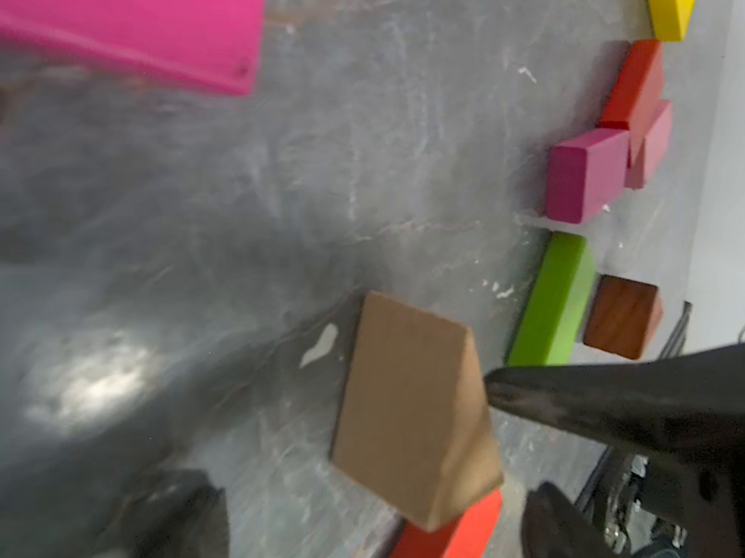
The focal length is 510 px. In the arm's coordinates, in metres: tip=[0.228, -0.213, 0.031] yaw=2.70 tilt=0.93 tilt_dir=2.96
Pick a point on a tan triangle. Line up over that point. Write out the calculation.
Tan triangle: pixel (407, 426)
Where the gripper would land: (283, 449)
Error right in the image ≈ 0.019 m
Error up in the image ≈ 0.002 m
Image right, in the arm's axes = (cos(yaw), sin(yaw)) = (cos(2.70), sin(2.70)) = (-0.904, 0.427)
Image up, in the arm's axes = (-sin(yaw), cos(yaw)) = (-0.427, -0.904)
Move = error right × image right + error up × image up = 0.019 × (-0.904, 0.427) + 0.002 × (-0.427, -0.904) = (-0.018, 0.006) m
Goal = tip + move = (0.228, -0.213) + (-0.018, 0.006) = (0.210, -0.207) m
Length of the move = √((-0.018)² + 0.006²) = 0.019 m
Already lined up (within 0.02 m)? 0.019 < 0.02, so yes
